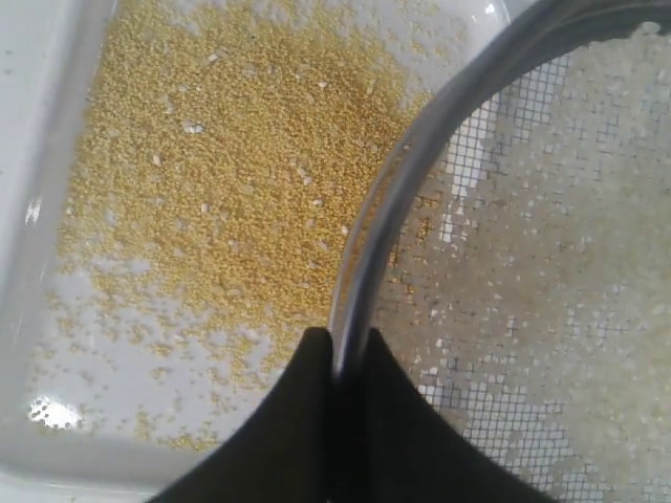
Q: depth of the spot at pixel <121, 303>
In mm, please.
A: 211
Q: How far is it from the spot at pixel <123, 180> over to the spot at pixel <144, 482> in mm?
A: 124
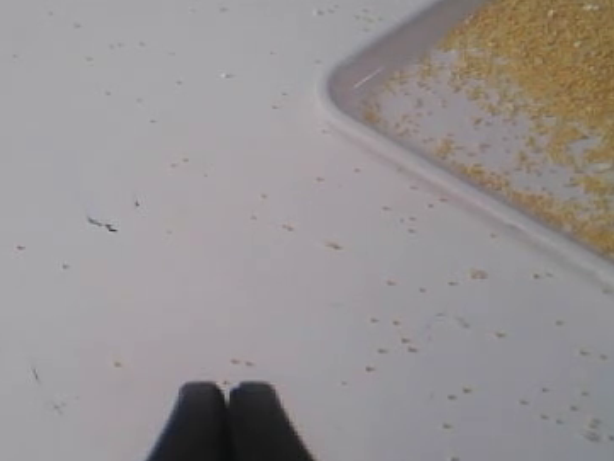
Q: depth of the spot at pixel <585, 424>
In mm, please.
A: 265
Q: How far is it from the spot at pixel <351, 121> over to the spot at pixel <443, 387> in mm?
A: 130
